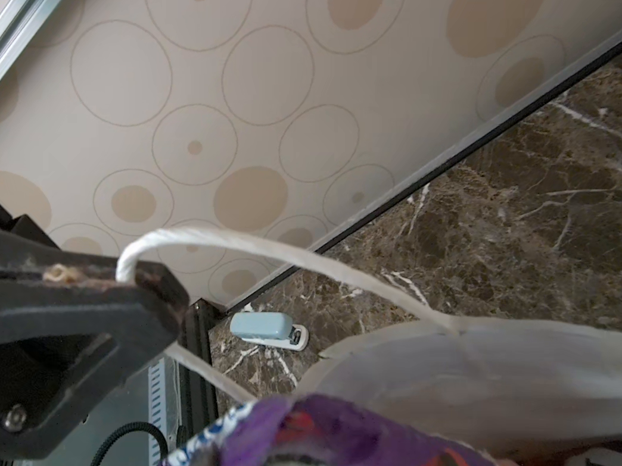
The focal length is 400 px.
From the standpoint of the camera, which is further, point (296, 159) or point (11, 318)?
point (296, 159)

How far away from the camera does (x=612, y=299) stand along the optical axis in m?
0.386

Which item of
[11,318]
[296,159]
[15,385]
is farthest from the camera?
[296,159]

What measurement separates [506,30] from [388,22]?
0.141 meters

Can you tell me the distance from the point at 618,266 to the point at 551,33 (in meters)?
0.273

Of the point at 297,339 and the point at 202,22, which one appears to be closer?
the point at 202,22

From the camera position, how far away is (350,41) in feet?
1.490

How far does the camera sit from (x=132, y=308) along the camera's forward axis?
3.34 inches

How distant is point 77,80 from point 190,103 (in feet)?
0.398

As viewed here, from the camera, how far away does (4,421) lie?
0.099 m

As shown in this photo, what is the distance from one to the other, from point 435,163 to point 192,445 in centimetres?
56.6

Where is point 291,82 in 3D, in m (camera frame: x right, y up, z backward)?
(-0.027, 0.159, -0.459)

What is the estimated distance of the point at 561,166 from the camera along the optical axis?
464mm

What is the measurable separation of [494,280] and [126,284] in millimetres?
411

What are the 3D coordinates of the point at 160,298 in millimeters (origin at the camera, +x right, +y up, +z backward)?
(-37, -15, -93)

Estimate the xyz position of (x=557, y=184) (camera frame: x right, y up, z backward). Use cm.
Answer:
(23.0, 4.4, -45.7)

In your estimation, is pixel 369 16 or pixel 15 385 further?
pixel 369 16

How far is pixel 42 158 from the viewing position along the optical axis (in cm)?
41.2

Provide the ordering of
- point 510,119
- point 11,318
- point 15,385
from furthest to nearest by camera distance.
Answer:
1. point 510,119
2. point 15,385
3. point 11,318

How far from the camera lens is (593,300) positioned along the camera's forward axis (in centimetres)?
39.2

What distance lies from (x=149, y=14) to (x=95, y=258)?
35.5 centimetres

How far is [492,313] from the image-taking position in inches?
16.64

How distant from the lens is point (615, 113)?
18.32 inches
